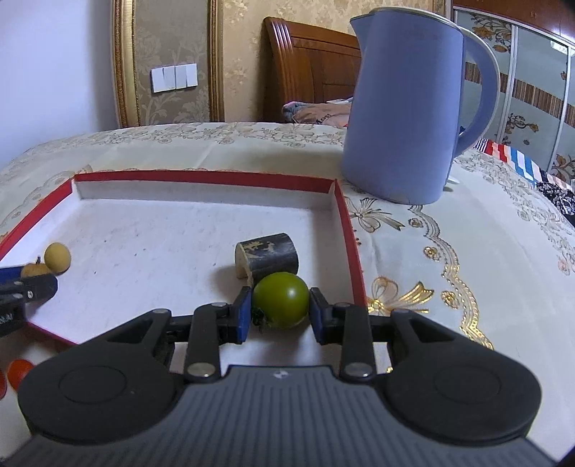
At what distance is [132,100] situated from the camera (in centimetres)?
73.1

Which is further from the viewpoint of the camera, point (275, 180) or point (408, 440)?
point (275, 180)

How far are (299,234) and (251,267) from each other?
0.096m

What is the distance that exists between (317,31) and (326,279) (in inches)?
52.17

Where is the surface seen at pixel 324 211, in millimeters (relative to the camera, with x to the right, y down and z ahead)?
(43, -16, 259)

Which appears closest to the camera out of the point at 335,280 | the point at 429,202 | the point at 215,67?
the point at 335,280

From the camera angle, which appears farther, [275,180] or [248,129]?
[248,129]

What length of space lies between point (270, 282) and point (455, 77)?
29.9 cm

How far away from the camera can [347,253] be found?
18.3cm

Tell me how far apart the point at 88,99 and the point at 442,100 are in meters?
1.026

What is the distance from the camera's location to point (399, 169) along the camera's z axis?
0.914 ft

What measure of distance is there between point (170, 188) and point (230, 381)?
0.246 metres

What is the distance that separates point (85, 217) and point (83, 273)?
0.095m

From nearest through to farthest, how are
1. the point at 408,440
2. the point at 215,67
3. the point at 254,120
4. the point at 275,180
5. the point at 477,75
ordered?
the point at 408,440 < the point at 275,180 < the point at 215,67 < the point at 254,120 < the point at 477,75

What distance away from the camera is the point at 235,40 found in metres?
0.889

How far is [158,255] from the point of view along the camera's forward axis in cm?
20.3

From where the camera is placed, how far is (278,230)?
9.25 inches

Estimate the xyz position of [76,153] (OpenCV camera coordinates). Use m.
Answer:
(-0.433, -0.156, 0.430)

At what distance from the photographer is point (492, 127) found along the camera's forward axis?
2284 mm

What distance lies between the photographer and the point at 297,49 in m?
1.005

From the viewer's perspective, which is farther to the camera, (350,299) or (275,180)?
(275,180)

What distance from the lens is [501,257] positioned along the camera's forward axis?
213mm

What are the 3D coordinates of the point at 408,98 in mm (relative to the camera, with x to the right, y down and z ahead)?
(137, -138, 240)
